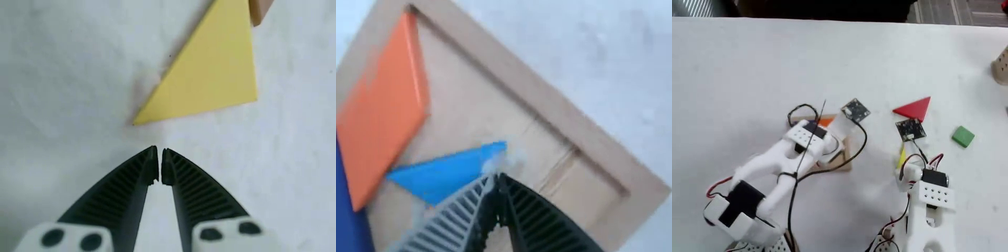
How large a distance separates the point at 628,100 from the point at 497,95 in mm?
46

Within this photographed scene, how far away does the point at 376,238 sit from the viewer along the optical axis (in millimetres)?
134

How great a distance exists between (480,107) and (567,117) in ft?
0.102

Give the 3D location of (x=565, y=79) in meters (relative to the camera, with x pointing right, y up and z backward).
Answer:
(0.021, 0.016, -0.113)

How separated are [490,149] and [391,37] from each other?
0.167 ft

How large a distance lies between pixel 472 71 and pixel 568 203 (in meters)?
0.060

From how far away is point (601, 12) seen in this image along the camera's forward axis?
106mm

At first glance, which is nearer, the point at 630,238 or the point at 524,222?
the point at 524,222

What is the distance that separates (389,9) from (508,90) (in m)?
0.048

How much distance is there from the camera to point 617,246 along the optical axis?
123mm

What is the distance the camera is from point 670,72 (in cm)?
10.9

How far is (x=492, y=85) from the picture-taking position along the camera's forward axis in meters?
0.115

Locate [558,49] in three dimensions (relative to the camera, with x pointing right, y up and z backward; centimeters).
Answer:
(1.9, 2.6, -11.0)

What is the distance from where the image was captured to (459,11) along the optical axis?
108 millimetres

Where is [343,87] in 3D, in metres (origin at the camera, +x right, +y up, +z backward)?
(-0.057, 0.014, -0.117)

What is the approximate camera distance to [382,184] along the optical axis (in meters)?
0.128

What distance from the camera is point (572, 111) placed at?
113 millimetres

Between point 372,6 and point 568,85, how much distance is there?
7.2 centimetres

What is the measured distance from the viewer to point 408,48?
0.110 meters
